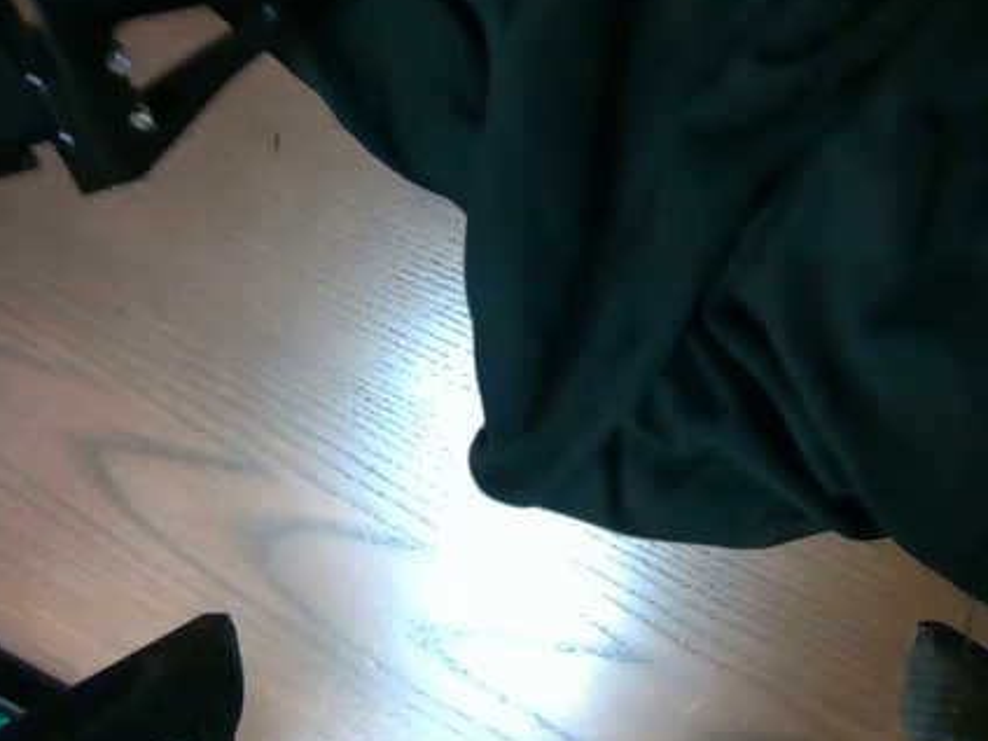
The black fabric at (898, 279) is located 7.3 inches from the end effector's fingertips.
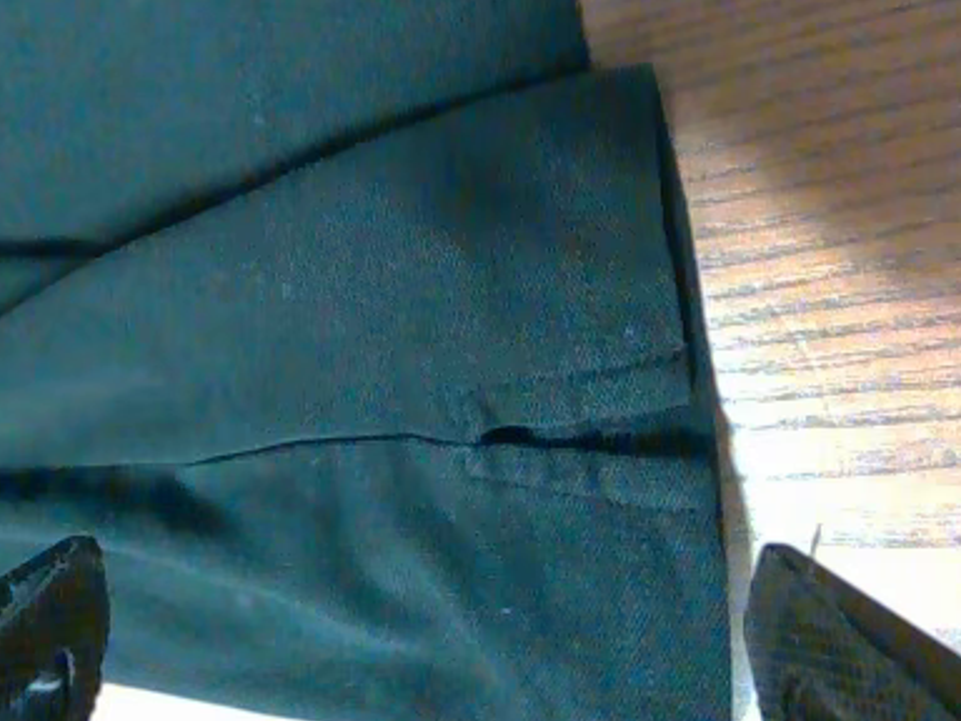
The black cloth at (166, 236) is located 4.9 inches from the end effector's fingertips.
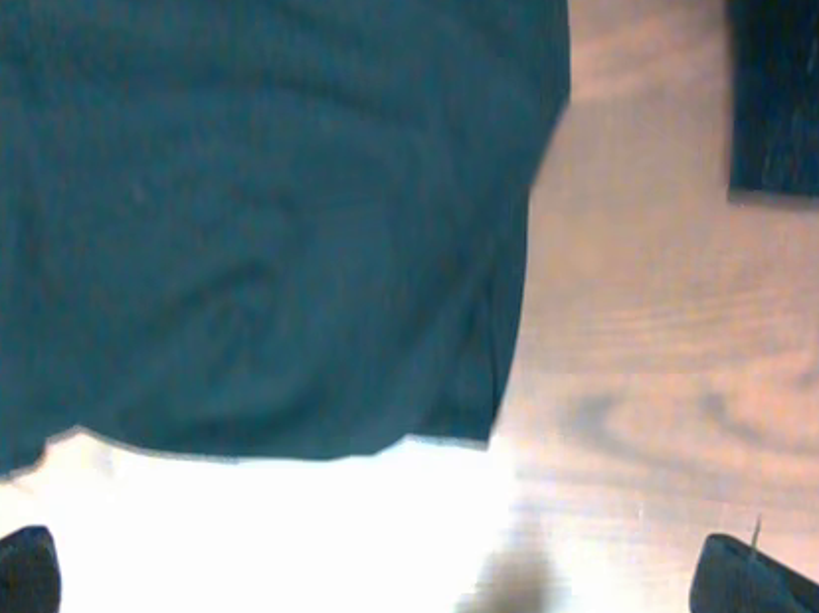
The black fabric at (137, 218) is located 15.6 inches from the end effector's fingertips.
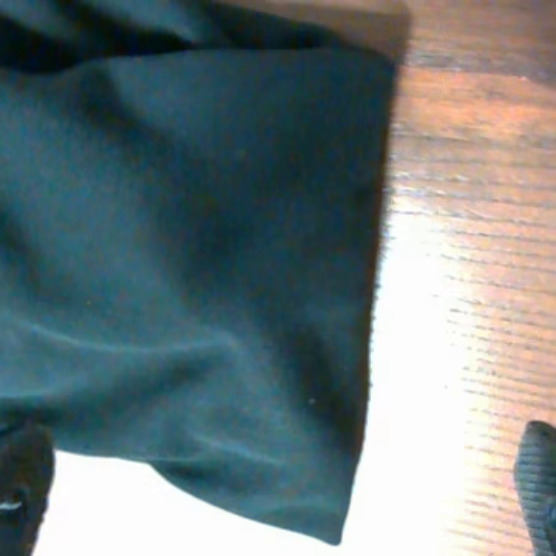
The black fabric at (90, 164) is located 3.4 inches from the end effector's fingertips.
